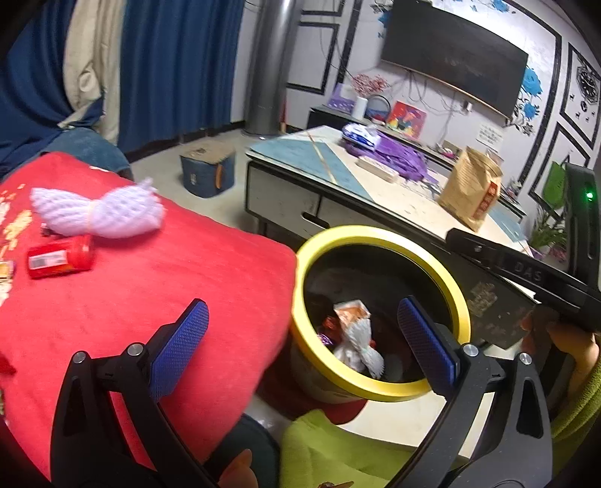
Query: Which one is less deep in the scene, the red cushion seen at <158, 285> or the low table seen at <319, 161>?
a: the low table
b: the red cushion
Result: b
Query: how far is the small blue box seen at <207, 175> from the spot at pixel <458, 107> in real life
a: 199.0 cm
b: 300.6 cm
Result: a
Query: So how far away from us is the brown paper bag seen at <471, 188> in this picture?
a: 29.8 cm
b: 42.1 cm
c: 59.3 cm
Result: c
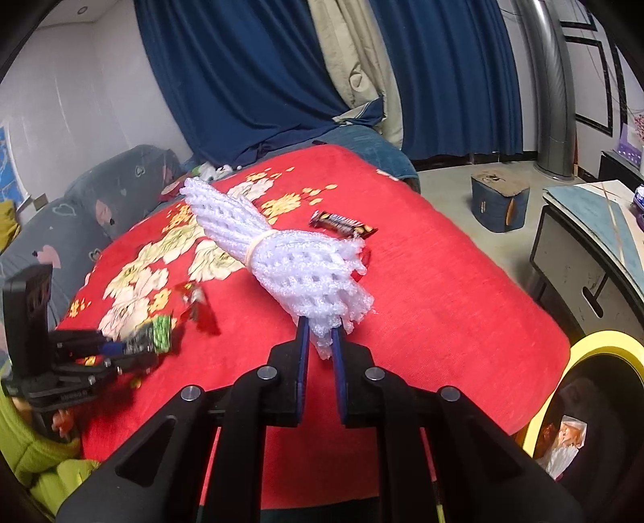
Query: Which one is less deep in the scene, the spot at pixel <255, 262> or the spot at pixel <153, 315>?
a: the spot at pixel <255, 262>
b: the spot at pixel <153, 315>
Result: a
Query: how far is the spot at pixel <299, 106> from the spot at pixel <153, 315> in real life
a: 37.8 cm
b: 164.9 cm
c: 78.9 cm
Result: b
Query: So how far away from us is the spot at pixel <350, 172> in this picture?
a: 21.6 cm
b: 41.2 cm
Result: b
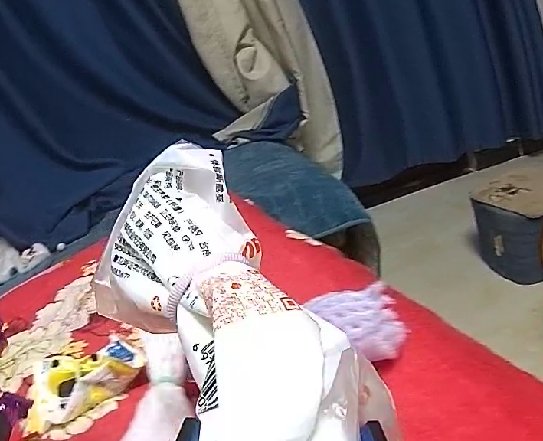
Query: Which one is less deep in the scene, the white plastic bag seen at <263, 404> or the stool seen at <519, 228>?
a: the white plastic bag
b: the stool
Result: a
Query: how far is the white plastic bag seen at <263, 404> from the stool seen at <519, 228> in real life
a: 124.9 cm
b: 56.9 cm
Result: a
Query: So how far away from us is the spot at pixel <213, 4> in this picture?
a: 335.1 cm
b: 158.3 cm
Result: b
